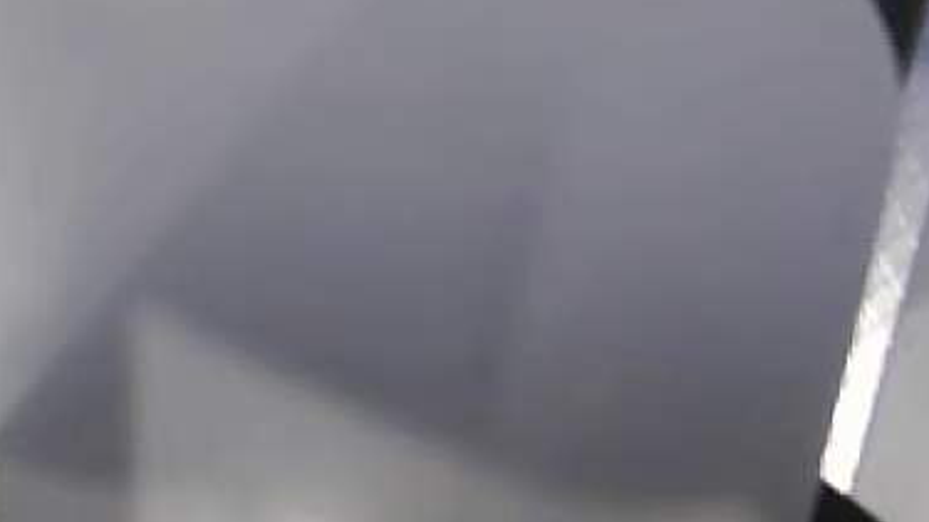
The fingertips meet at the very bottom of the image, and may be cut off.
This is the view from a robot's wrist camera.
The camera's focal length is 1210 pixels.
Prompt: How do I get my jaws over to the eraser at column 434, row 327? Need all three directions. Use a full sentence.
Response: The eraser at column 434, row 327 is 0.4 centimeters to the right, 3.3 centimeters up and 2.4 centimeters back.

